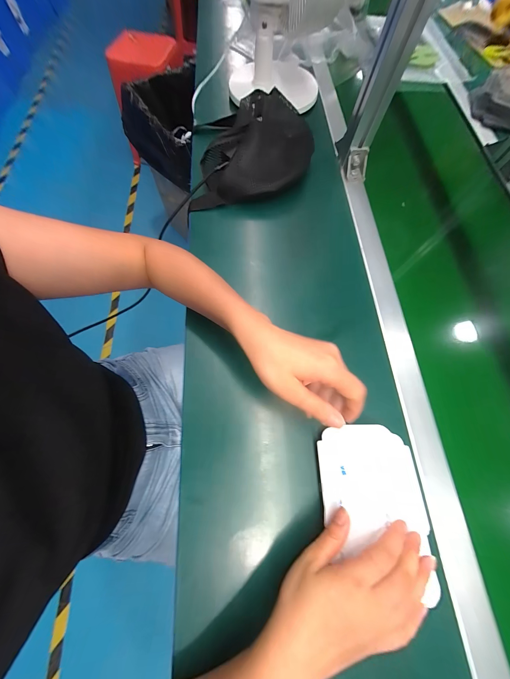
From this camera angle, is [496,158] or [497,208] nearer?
[496,158]

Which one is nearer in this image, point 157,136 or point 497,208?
point 497,208

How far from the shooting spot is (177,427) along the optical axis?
43.2 cm

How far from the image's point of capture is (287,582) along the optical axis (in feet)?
0.707

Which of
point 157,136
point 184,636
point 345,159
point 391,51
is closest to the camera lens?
point 184,636

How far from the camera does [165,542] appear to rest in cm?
40.0

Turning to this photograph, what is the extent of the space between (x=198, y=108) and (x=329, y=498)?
82.2cm

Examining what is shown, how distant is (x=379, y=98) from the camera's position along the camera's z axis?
390mm

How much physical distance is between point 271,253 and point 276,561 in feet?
1.754

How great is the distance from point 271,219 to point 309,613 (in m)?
0.543

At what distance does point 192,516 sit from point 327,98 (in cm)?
115.0

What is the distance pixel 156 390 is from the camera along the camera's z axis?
1.503 feet

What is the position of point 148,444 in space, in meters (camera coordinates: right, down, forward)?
(-0.170, 0.168, 0.372)

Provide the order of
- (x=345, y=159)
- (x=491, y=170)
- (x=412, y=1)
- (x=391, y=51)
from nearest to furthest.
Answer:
1. (x=412, y=1)
2. (x=391, y=51)
3. (x=345, y=159)
4. (x=491, y=170)

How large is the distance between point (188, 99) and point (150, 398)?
1104mm

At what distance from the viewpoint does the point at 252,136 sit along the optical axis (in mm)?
416

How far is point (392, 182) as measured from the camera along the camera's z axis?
48.2 centimetres

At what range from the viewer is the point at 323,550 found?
0.731 feet

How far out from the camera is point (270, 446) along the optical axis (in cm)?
29.9

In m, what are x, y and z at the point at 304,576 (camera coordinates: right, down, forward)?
(0.045, 0.216, 0.212)

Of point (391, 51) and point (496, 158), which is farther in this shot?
point (496, 158)

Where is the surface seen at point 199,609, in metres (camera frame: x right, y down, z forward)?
(-0.058, 0.282, 0.243)

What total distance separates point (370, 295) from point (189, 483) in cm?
56.0
